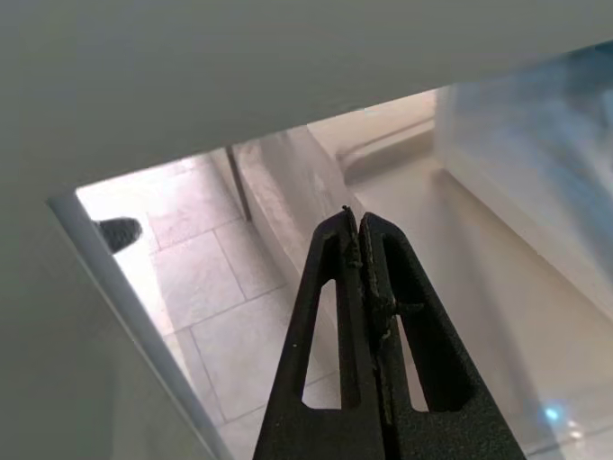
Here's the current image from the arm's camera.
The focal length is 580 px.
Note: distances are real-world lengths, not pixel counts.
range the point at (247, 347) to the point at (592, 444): 1.09 m
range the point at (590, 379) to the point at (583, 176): 0.20 m
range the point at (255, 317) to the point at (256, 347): 0.09 m
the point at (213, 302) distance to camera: 1.59 m
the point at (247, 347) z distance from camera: 1.47 m
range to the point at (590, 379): 0.49 m
